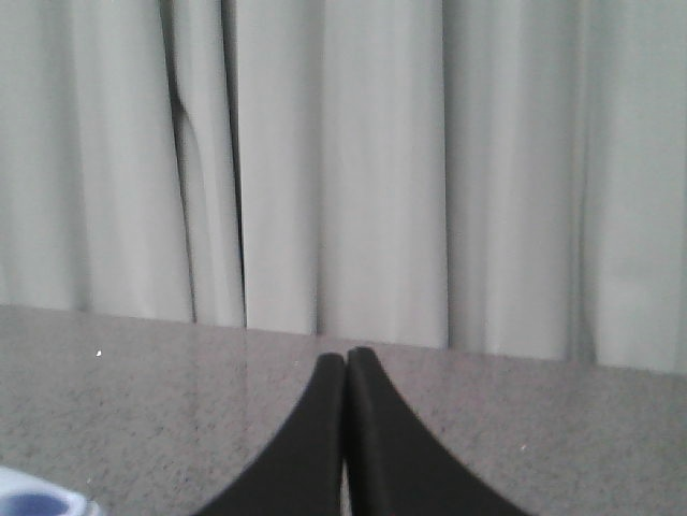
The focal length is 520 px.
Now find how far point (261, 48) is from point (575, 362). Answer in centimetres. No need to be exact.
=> It comes to 52 centimetres.
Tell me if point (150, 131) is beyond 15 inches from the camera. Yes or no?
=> Yes
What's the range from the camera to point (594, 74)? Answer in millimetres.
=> Roughly 577 millimetres.
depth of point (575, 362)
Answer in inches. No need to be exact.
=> Maybe 24 inches.
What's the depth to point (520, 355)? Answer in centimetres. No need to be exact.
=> About 63 centimetres.
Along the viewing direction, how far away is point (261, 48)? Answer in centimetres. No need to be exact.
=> Roughly 62 centimetres.
